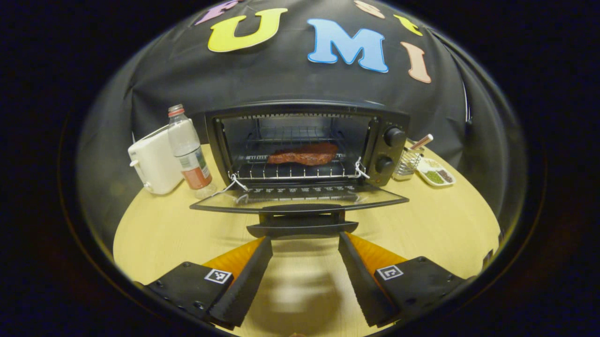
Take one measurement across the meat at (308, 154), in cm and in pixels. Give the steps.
Real span ≈ 18.5 cm
Edges: (267, 161), (336, 151)
Span in pixels = √((336 − 267)² + (161 − 151)²) = 70 px
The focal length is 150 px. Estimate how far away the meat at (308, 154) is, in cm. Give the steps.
Depth = focal length × real span ÷ span in pixels = 150 × 18.5 ÷ 70 = 39.6 cm
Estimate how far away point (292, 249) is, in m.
0.21
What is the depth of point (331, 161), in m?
0.38
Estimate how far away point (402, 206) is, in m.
0.28
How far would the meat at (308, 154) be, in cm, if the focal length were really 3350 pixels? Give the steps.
Depth = focal length × real span ÷ span in pixels = 3350 × 18.5 ÷ 70 = 885.4 cm
